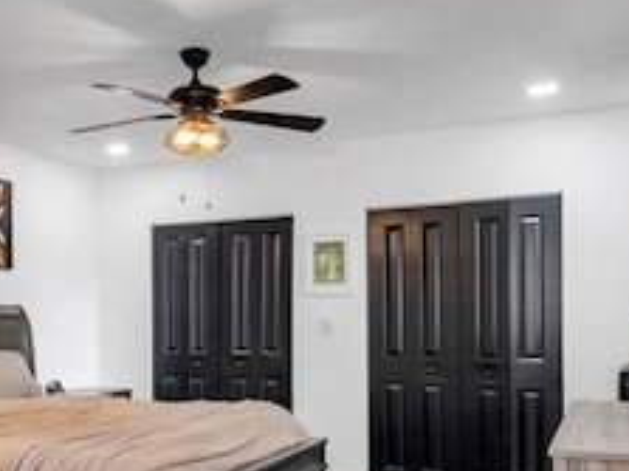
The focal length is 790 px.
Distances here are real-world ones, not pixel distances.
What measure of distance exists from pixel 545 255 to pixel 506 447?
124cm

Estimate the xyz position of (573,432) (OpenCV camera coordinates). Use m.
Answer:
(0.78, 0.62, 2.53)

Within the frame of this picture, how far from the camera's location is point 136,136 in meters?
5.55

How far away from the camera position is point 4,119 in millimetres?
4933

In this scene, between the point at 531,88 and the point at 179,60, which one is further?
the point at 531,88

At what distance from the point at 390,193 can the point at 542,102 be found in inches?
44.0

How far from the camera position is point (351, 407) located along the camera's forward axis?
18.6 ft

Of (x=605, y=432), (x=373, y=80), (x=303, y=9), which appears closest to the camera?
(x=605, y=432)

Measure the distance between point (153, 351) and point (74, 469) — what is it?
3548mm

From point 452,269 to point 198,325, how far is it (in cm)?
197

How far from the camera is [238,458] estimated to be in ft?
11.1

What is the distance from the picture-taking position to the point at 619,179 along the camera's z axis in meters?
5.23

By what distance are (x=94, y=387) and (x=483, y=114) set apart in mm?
3576

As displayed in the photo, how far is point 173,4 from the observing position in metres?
3.31

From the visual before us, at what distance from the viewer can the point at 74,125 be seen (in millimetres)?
5147

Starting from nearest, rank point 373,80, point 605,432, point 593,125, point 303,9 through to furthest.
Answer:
point 605,432 < point 303,9 < point 373,80 < point 593,125

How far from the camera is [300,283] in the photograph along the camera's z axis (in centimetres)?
587

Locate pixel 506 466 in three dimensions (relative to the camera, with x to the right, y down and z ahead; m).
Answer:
(1.19, 1.50, 5.17)

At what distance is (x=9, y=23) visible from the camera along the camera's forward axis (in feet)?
11.2

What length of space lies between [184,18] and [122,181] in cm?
327

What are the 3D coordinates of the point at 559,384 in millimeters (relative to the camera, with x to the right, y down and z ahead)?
(1489, 961, 5182)
